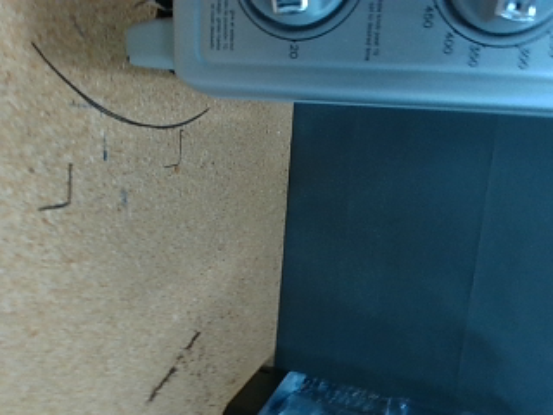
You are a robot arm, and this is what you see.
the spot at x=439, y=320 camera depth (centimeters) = 52
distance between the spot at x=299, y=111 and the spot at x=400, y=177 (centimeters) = 12
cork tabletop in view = Y
